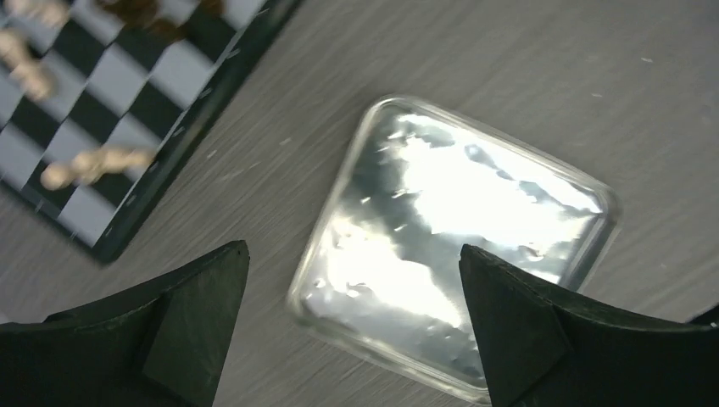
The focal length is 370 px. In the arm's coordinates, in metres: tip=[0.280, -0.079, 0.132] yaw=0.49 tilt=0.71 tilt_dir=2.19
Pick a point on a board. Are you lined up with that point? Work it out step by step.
Board: pixel (146, 91)
Where the gripper would land if it went straight down: (371, 202)
Gap right in the image: about -0.150 m
Gap up in the image: about 0.076 m
Image right, in the arm's axes = (cos(yaw), sin(yaw)) = (cos(0.49), sin(0.49)) = (0.882, 0.471)
Image up, in the arm's axes = (-sin(yaw), cos(yaw)) = (-0.471, 0.882)
Move = gap right * image right + gap up * image up = -0.150 * (0.882, 0.471) + 0.076 * (-0.471, 0.882) = (-0.168, -0.004) m
Goal = tip + move = (0.280, -0.079) + (-0.168, -0.004) = (0.112, -0.083) m
Distance to move = sqrt((-0.168)^2 + (-0.004)^2) = 0.168 m
Lined up (within 0.02 m)? 0.168 >= 0.02, so no
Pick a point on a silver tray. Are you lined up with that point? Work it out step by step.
Silver tray: pixel (445, 186)
Where the gripper would land if it went straight down: (371, 202)
Gap right in the image: about 0.052 m
Gap up in the image: about 0.012 m
Image right, in the arm's axes = (cos(yaw), sin(yaw)) = (cos(0.49), sin(0.49)) = (0.882, 0.471)
Image up, in the arm's axes = (-sin(yaw), cos(yaw)) = (-0.471, 0.882)
Move = gap right * image right + gap up * image up = 0.052 * (0.882, 0.471) + 0.012 * (-0.471, 0.882) = (0.040, 0.035) m
Goal = tip + move = (0.280, -0.079) + (0.040, 0.035) = (0.320, -0.044) m
Distance to move = sqrt(0.040^2 + 0.035^2) = 0.053 m
Lined up (within 0.02 m)? 0.053 >= 0.02, so no
